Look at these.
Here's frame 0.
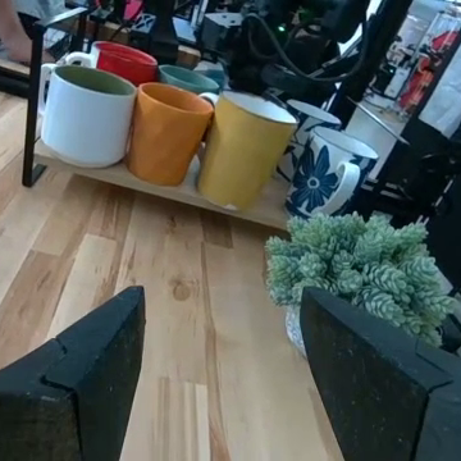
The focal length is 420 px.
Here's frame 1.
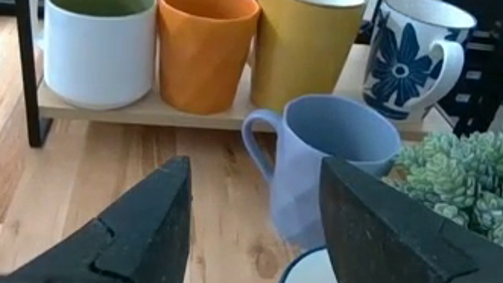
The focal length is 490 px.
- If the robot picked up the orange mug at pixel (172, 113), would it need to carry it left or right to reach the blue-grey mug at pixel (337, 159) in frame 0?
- right
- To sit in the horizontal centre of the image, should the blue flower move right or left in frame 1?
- left
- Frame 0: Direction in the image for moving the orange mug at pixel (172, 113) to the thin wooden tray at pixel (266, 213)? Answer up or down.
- down
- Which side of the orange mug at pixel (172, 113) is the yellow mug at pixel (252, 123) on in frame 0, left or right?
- right
